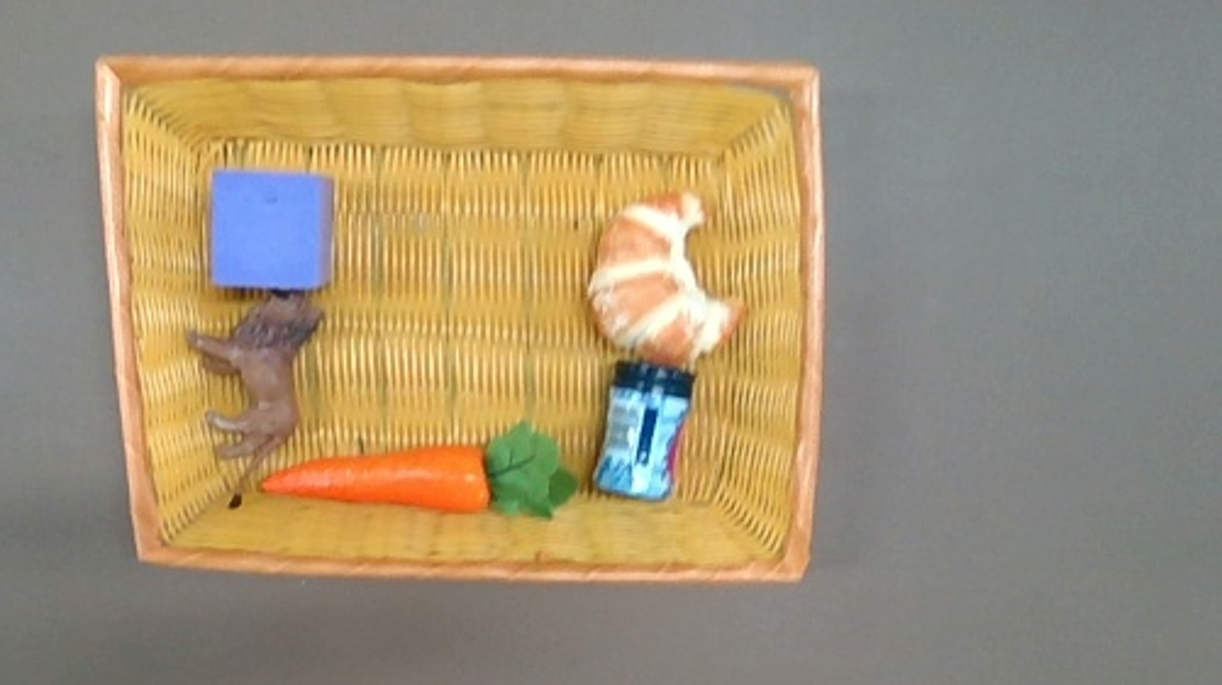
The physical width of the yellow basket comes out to 39.4 centimeters.
